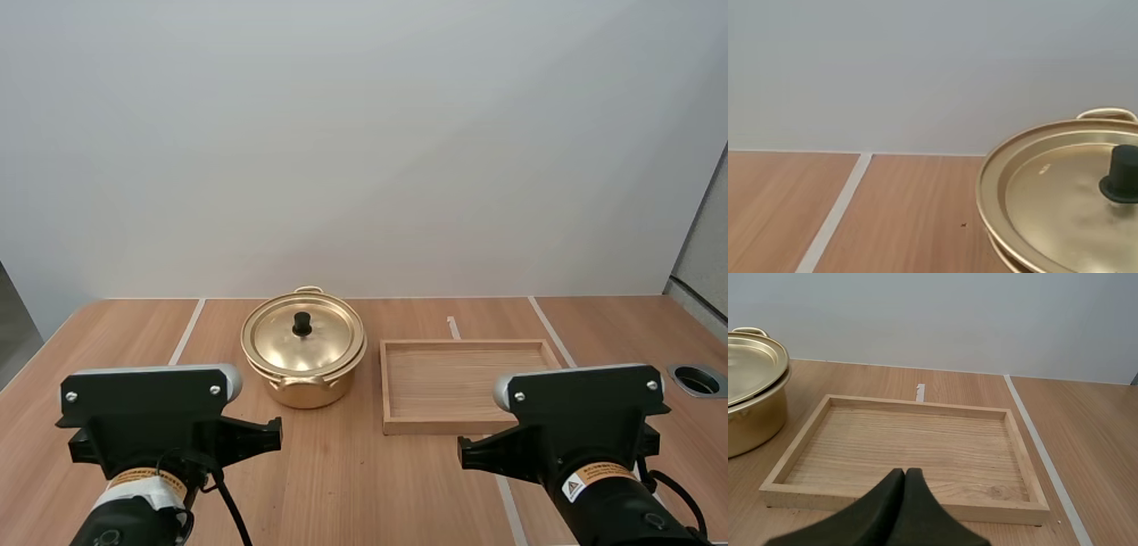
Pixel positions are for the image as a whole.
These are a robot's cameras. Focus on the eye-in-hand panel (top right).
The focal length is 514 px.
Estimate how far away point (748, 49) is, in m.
0.455
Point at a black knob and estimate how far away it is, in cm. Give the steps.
Position in the image: (1128, 172)
Opposite edges: (1122, 202), (1129, 144)
Apparent size = sqrt((1129 - 1122)^2 + (202 - 144)^2) = 58 px
Physical size: about 3.2 cm
Distance from the camera = focal length * physical size / apparent size = 514 * 3.2 / 58 = 28.4 cm
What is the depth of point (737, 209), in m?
0.416
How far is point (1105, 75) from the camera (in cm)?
45.3
